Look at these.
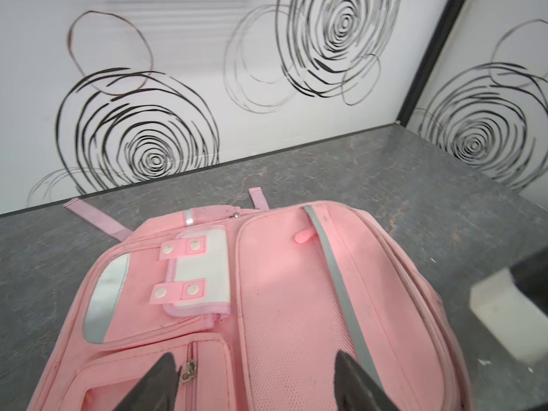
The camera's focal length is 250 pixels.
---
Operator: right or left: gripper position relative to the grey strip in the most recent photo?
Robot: Left
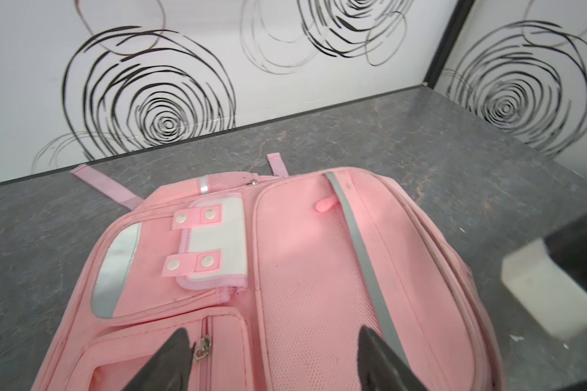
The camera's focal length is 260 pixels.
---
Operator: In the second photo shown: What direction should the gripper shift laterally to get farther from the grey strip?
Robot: Left
